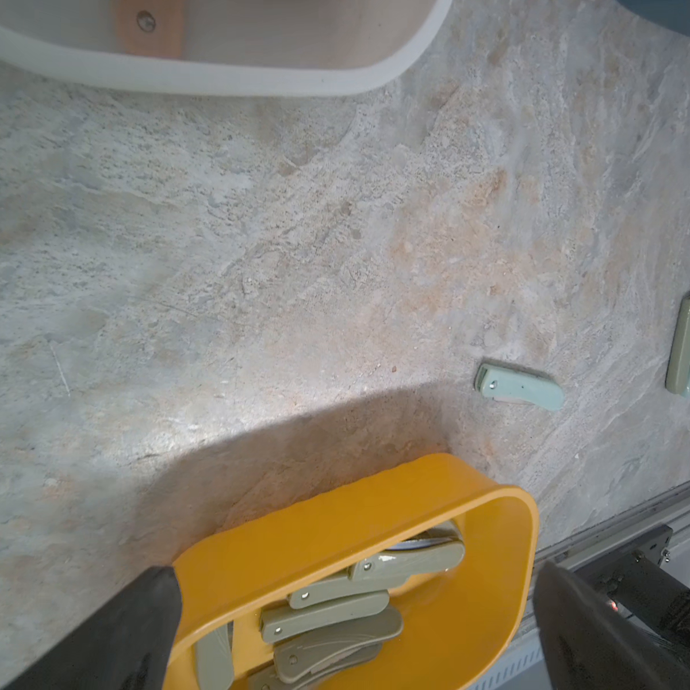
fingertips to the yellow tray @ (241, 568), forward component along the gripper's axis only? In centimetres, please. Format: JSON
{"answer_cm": 6.3}
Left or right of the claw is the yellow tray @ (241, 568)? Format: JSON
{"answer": "left"}
